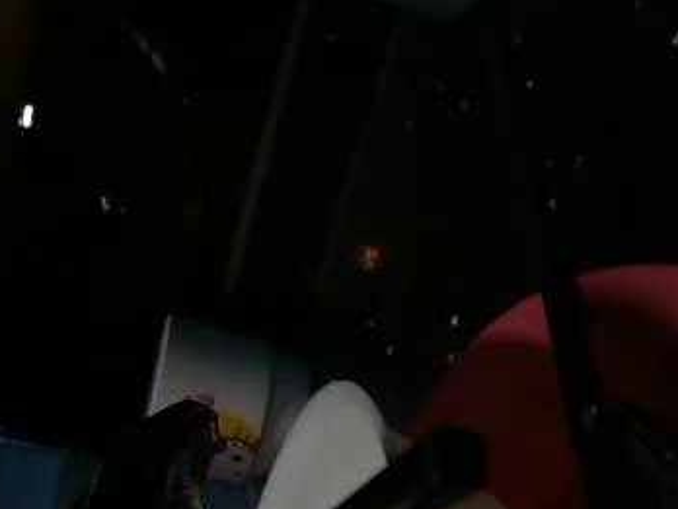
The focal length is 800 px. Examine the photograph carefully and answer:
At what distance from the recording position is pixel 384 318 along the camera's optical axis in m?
0.356

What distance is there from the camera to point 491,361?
19.9cm

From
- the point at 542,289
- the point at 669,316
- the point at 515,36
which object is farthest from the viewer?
the point at 515,36

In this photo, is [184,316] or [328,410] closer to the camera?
[328,410]

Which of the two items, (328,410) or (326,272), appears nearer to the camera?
(328,410)

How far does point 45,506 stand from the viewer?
45.7 centimetres

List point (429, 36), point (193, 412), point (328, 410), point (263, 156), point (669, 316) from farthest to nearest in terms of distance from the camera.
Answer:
point (263, 156) → point (429, 36) → point (328, 410) → point (669, 316) → point (193, 412)

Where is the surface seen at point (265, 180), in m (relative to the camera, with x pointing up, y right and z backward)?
(0.044, -0.044, -0.487)

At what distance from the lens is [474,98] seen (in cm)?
31.6

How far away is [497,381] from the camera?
0.196 meters

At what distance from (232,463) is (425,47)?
0.243 m

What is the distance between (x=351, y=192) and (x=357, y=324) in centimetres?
10.9

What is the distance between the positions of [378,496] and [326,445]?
0.364 feet

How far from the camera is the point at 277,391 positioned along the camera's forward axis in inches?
17.39

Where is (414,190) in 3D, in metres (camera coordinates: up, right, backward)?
(0.028, 0.034, -0.363)

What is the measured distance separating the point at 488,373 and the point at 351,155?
11.87 inches

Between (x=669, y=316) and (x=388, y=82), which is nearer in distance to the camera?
(x=669, y=316)

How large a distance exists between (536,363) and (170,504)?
0.369ft

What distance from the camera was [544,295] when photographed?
0.566 ft

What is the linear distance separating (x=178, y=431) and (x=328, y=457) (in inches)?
4.95

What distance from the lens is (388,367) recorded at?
0.332 meters

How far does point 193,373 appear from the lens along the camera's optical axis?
43.1 cm

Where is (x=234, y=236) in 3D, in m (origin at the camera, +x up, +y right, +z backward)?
(0.010, -0.065, -0.496)
